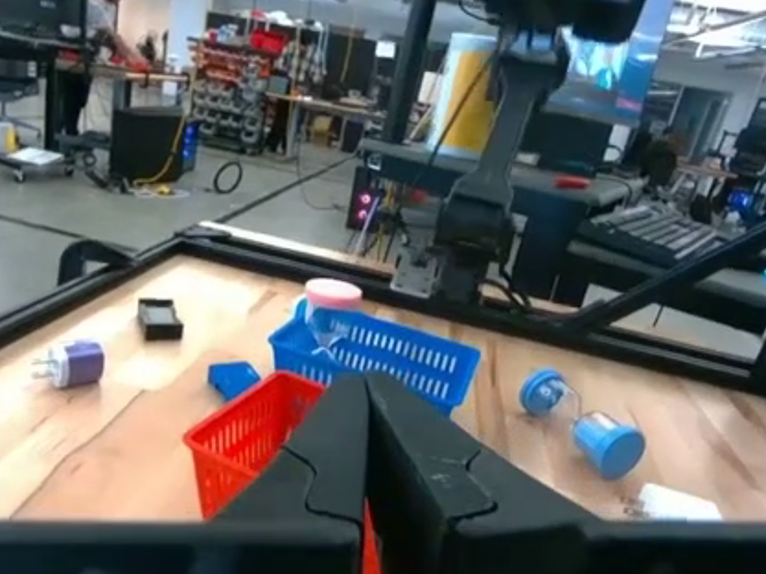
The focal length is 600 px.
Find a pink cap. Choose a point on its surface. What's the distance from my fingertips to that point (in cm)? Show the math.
Where the fingertips would meet: at (364, 394), depth: about 11.0 cm
Pink cap: at (330, 293), depth: about 45.3 cm
Forward = object depth - fingertip depth = 45.3 - 11.0 = 34.3 cm
Right of the fingertips: about 0.6 cm
Down from the fingertips: about -1.7 cm
Straight-line distance = sqrt(forward^2 + right^2 + down^2) = sqrt(34.3^2 + 0.6^2 + (-1.7)^2) = 34.3 cm
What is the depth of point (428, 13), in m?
1.10
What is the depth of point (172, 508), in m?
0.35
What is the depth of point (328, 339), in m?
0.47
